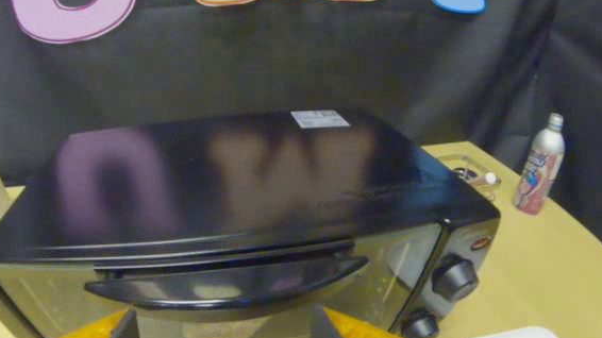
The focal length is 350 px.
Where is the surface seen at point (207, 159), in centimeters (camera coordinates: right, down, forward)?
(-6.4, -0.7, 23.6)

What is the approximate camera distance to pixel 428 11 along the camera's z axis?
611 mm

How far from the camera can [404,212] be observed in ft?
0.617

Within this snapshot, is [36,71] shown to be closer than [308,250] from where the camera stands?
No

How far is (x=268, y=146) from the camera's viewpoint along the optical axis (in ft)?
0.859

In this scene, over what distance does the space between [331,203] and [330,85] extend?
500 mm

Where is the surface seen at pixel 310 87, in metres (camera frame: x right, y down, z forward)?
(0.021, -0.174, 0.638)

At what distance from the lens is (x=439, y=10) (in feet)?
2.019

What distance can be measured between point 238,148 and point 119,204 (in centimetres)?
10.5

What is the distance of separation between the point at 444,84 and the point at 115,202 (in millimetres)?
730

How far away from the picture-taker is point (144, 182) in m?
0.202

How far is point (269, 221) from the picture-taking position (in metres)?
0.174

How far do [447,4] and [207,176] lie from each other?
683 millimetres

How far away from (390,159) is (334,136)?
5.7 centimetres

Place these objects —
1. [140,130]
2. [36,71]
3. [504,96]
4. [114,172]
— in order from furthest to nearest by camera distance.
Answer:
1. [504,96]
2. [36,71]
3. [140,130]
4. [114,172]

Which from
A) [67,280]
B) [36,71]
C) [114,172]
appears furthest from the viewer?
[36,71]

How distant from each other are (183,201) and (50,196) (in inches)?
3.64

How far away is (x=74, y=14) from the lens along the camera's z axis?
0.445 m

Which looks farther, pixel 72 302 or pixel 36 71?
pixel 36 71

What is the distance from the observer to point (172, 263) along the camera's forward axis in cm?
14.2

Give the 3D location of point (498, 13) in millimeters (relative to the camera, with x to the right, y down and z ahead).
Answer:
(494, -417, 651)

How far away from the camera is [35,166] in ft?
1.861

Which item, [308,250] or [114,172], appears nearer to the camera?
[308,250]
